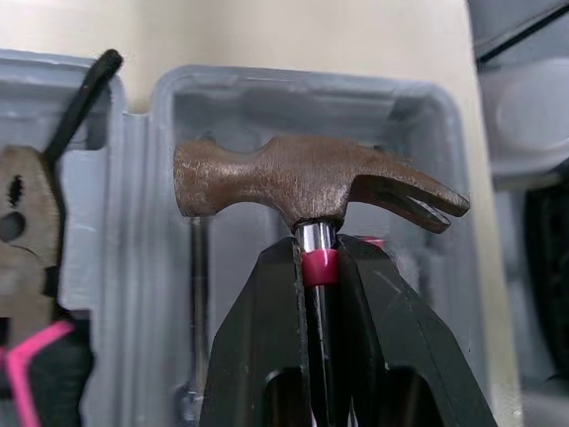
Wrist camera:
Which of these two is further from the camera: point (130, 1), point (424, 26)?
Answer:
Point (424, 26)
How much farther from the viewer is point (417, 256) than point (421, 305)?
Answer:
About 8.4 centimetres
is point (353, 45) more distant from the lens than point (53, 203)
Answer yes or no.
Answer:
Yes
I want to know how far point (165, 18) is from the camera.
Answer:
About 15.9 centimetres
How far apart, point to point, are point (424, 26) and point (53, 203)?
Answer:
About 17.4 centimetres
